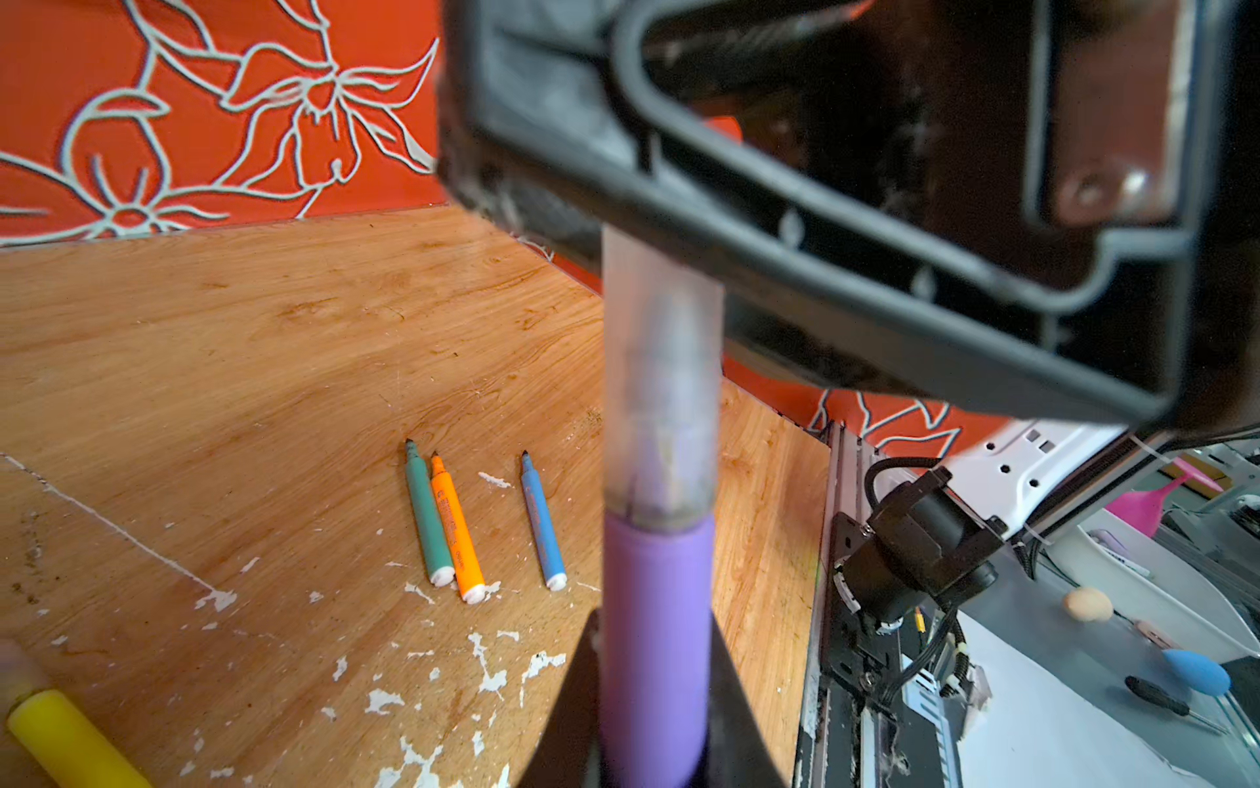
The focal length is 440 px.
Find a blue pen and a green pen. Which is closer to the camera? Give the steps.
Blue pen: pixel (535, 502), depth ≈ 36.4 cm
Green pen: pixel (440, 565), depth ≈ 29.7 cm
Compare the depths: 29.7 < 36.4
Closer to the camera: green pen
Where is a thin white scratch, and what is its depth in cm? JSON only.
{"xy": [220, 597], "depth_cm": 25.0}
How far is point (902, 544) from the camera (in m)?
0.365
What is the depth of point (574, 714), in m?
0.072
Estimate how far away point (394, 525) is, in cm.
31.8
